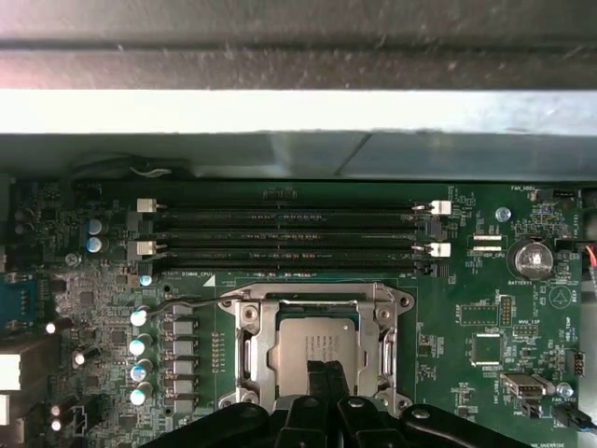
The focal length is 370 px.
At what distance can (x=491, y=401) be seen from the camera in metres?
0.20

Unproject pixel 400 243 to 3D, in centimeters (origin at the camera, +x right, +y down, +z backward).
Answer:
(5.3, 0.8, -19.2)

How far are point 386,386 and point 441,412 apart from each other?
90mm

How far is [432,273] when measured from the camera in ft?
0.59

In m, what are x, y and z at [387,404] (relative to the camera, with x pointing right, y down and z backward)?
(0.046, 0.091, -0.189)

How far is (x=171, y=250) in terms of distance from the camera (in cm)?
19.1

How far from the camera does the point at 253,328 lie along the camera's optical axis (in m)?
0.19

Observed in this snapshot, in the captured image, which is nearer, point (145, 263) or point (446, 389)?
point (145, 263)

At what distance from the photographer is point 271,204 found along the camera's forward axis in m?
0.19

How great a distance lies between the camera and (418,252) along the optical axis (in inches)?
7.44

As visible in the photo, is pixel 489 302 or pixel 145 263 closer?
pixel 145 263

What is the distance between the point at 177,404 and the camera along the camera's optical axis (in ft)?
0.62

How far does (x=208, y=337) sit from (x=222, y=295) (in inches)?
0.94

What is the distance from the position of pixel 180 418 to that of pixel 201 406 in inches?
0.50

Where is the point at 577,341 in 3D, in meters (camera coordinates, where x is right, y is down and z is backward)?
(0.151, 0.061, -0.198)

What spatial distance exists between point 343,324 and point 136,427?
0.410ft

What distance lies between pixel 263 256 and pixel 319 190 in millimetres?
45

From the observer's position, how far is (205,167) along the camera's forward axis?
0.18m

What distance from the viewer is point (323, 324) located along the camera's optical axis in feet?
0.61

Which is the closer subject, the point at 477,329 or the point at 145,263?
the point at 145,263

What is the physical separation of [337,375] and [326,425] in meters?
0.04
